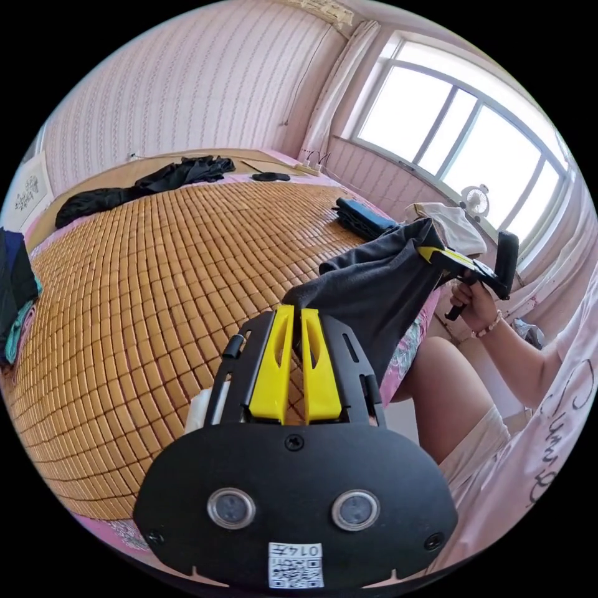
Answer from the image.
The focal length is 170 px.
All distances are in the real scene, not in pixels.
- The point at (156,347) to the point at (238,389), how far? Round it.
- 23 centimetres
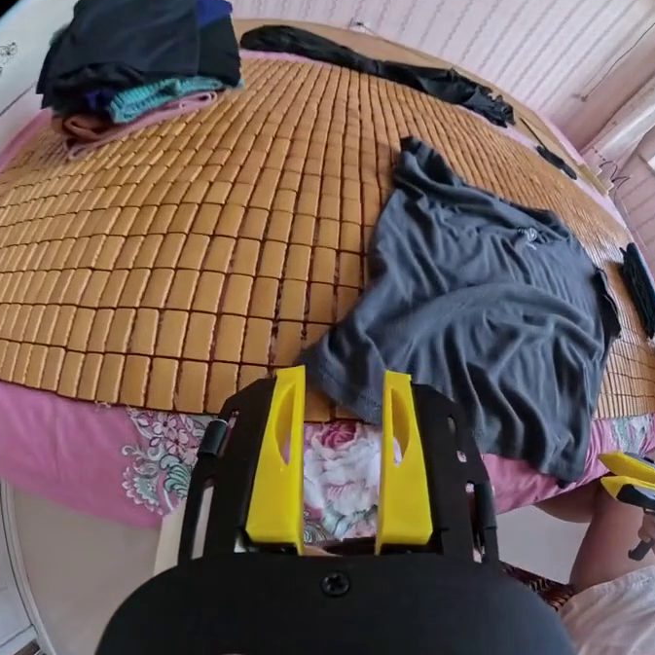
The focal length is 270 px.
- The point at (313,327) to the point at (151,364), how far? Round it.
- 13 centimetres
